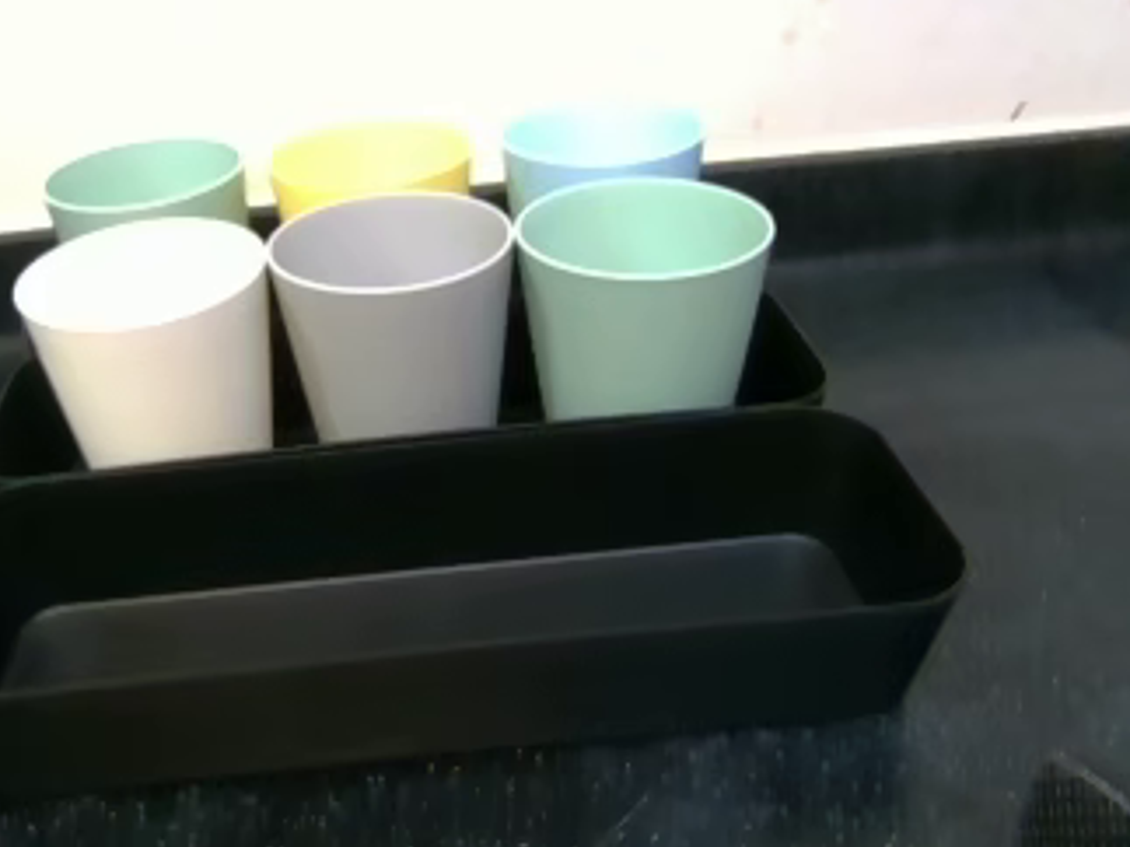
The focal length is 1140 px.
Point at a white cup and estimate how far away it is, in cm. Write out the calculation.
Pixel: (127, 292)
Edge pixels: (39, 354), (265, 327)
Apparent size = √((265 − 39)² + (354 − 327)²) = 228 px
Real size ≈ 6.7 cm
Distance = focal length × real size / apparent size = 1140 × 6.7 / 228 = 33.5 cm
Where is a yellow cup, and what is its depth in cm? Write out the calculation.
Pixel: (358, 159)
Edge pixels: (271, 179), (471, 147)
Apparent size = √((471 − 271)² + (179 − 147)²) = 203 px
Real size ≈ 7.7 cm
Distance = focal length × real size / apparent size = 1140 × 7.7 / 203 = 43.2 cm
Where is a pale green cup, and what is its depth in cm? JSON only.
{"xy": [645, 246], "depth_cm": 37.6}
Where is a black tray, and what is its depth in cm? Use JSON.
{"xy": [655, 575], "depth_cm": 34.2}
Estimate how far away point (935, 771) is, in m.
0.275
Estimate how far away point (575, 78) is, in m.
0.469
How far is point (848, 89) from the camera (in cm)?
47.6
